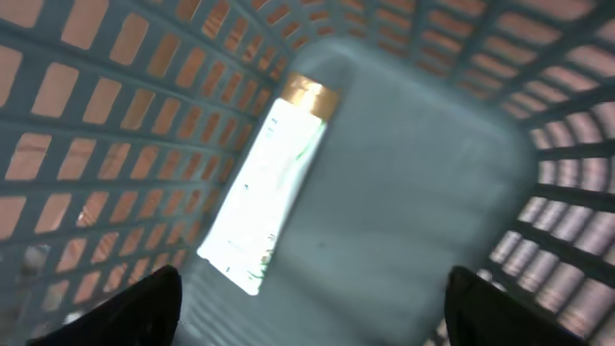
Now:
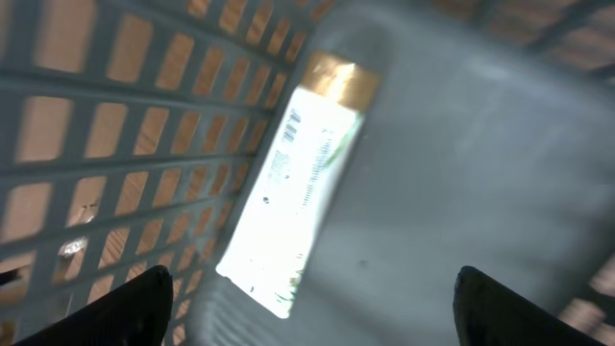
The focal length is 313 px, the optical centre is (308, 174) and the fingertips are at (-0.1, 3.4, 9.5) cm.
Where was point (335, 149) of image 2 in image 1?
[304, 146]
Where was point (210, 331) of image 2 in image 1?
[187, 311]
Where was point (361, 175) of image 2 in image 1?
[325, 171]
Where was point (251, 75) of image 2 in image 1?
[242, 86]
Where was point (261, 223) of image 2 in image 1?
[240, 206]
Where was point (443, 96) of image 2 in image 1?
[387, 112]
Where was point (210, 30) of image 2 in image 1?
[218, 48]
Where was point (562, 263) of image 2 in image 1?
[469, 243]
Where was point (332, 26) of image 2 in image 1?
[307, 56]
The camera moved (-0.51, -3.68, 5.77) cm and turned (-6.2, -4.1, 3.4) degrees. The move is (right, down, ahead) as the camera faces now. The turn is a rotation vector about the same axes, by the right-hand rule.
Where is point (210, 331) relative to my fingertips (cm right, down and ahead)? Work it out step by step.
Match in image 1: (187, 311)
Lens distortion: small
Without the rotation = (187, 311) rotated by (6.2, 4.1, -3.4) degrees = (223, 275)
Disparity in y = 275 - 331 = -56 px
Pixels from centre = 275 - 174 = 101 px
Depth = (focal length * move down - pixels from centre * move ahead) / disparity = (313 * (-3.68) - 101 * 5.77) / (-56) = (-1151.84 - 582.77) / (-56) = -1734.61 / (-56) = 31.0 cm
Right of the camera = (x - centre x) * depth / focal length = (210 - 308) * 31.0 / 313 = -9.7 cm
Down from the camera = (y - centre y) * depth / focal length = (331 - 174) * 31.0 / 313 = 15.5 cm
Offset = (right, down, depth) - fingertips = (-9.7, 15.5, 31.0) - (-0.1, 3.4, 9.5) = (-9.6, 12.1, 21.5) cm
Between the fingers? no
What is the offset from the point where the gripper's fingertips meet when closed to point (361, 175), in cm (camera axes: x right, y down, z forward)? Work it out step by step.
Match in image 1: (325, 171)
Lens distortion: small
Without the rotation = (325, 171) rotated by (6.2, 4.1, -3.4) degrees = (347, 135)
Disparity in y = 135 - 175 = -40 px
Pixels from centre = 135 - 174 = -39 px
Depth = (focal length * move down - pixels from centre * move ahead) / disparity = (313 * (-3.68) - (-39) * 5.77) / (-40) = (-1151.84 - (-225.03)) / (-40) = -926.81 / (-40) = 23.2 cm
Right of the camera = (x - centre x) * depth / focal length = (361 - 308) * 23.2 / 313 = 3.9 cm
Down from the camera = (y - centre y) * depth / focal length = (175 - 174) * 23.2 / 313 = 0.1 cm
Offset = (right, down, depth) - fingertips = (3.9, 0.1, 23.2) - (-0.1, 3.4, 9.5) = (4.0, -3.3, 13.7) cm
Between the fingers? no
